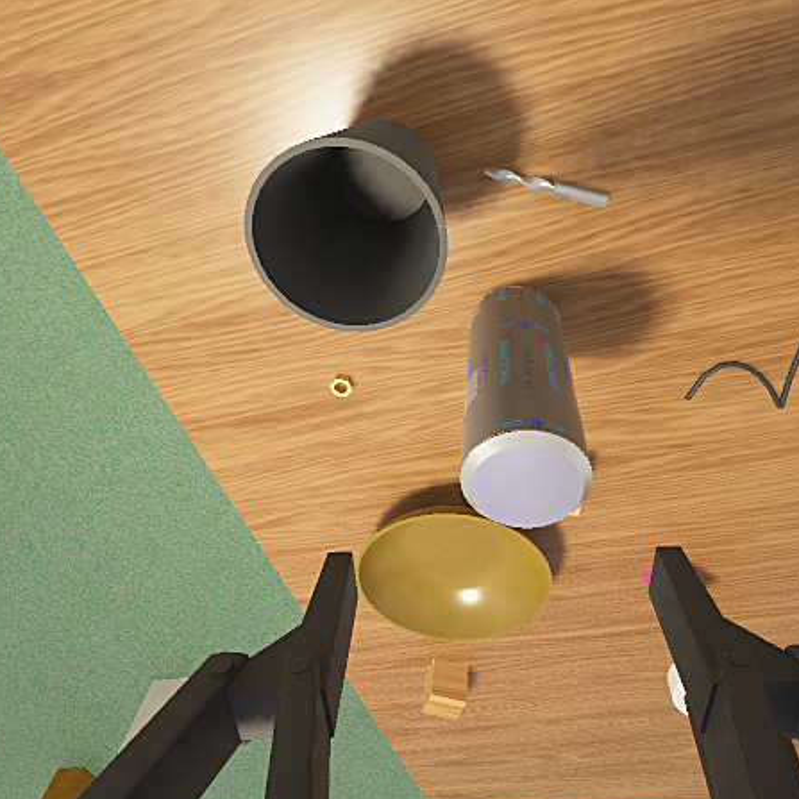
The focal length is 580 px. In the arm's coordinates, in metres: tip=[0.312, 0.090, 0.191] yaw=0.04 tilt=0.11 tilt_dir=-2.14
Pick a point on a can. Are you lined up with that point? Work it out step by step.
Can: pixel (521, 413)
Going straight down, the gripper lands at: (495, 248)
Offset right in the image: about 0.009 m
Offset up in the image: about -0.021 m
Image right, in the arm's axes = (cos(yaw), sin(yaw)) = (cos(0.04), sin(0.04)) = (0.999, 0.040)
Image up, in the arm's axes = (-sin(yaw), cos(yaw)) = (-0.040, 0.999)
Move = offset right * image right + offset up * image up = 0.009 * (0.999, 0.040) + (-0.021) * (-0.040, 0.999) = (0.010, -0.021) m
New position = tip + move = (0.312, 0.090) + (0.010, -0.021) = (0.322, 0.069) m
Length of the move = sqrt(0.010^2 + (-0.021)^2) = 0.023 m
Lined up (within 0.02 m)? 0.023 >= 0.02, so no
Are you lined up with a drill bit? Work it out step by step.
Drill bit: pixel (553, 188)
Going straight down, the gripper lands at: (495, 248)
Offset right in the image: about 0.028 m
Offset up in the image: about 0.034 m
Image right, in the arm's axes = (cos(yaw), sin(yaw)) = (cos(0.04), sin(0.04)) = (0.999, 0.040)
Image up, in the arm's axes = (-sin(yaw), cos(yaw)) = (-0.040, 0.999)
Move = offset right * image right + offset up * image up = 0.028 * (0.999, 0.040) + 0.034 * (-0.040, 0.999) = (0.027, 0.035) m
New position = tip + move = (0.312, 0.090) + (0.027, 0.035) = (0.339, 0.125) m
Length of the move = sqrt(0.027^2 + 0.035^2) = 0.044 m
Lined up (within 0.02 m)? 0.044 >= 0.02, so no
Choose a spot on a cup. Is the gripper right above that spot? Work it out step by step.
Cup: pixel (351, 227)
Going straight down, the gripper lands at: (495, 248)
Offset right in the image: about -0.074 m
Offset up in the image: about 0.020 m
Image right, in the arm's axes = (cos(yaw), sin(yaw)) = (cos(0.04), sin(0.04)) = (0.999, 0.040)
Image up, in the arm's axes = (-sin(yaw), cos(yaw)) = (-0.040, 0.999)
Move = offset right * image right + offset up * image up = -0.074 * (0.999, 0.040) + 0.020 * (-0.040, 0.999) = (-0.075, 0.017) m
New position = tip + move = (0.312, 0.090) + (-0.075, 0.017) = (0.237, 0.107) m
Length of the move = sqrt((-0.075)^2 + 0.017^2) = 0.077 m
Lined up (within 0.02 m)? 0.077 >= 0.02, so no
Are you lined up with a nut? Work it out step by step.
Nut: pixel (338, 388)
Going straight down, the gripper lands at: (495, 248)
Offset right in the image: about -0.100 m
Offset up in the image: about -0.095 m
Image right, in the arm's axes = (cos(yaw), sin(yaw)) = (cos(0.04), sin(0.04)) = (0.999, 0.040)
Image up, in the arm's axes = (-sin(yaw), cos(yaw)) = (-0.040, 0.999)
Move = offset right * image right + offset up * image up = -0.100 * (0.999, 0.040) + (-0.095) * (-0.040, 0.999) = (-0.096, -0.099) m
New position = tip + move = (0.312, 0.090) + (-0.096, -0.099) = (0.216, -0.009) m
Length of the move = sqrt((-0.096)^2 + (-0.099)^2) = 0.138 m
Lined up (within 0.02 m)? 0.138 >= 0.02, so no
